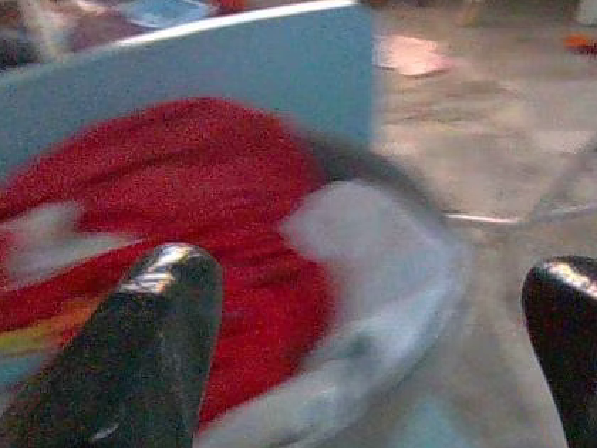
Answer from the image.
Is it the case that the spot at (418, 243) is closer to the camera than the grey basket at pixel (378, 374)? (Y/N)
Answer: N.
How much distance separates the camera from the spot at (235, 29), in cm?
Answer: ~49.7 centimetres.
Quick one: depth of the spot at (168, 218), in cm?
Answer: ~34.9 centimetres.
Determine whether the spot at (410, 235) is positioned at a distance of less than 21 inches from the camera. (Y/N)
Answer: Y.
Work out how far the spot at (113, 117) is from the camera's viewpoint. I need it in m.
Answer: ~0.481 metres.
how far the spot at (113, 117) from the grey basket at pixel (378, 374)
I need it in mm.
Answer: ~332 millimetres.
